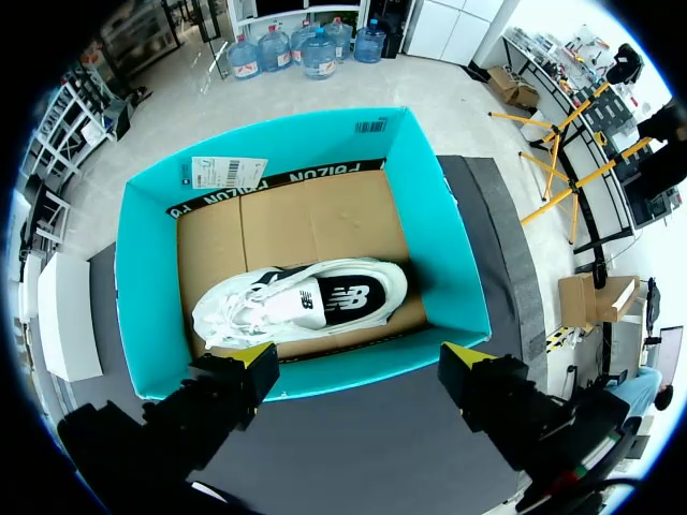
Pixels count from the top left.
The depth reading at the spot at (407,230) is 0.34 meters.
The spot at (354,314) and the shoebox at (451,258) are 0.13 meters apart.
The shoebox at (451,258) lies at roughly 0.23 meters from the camera.
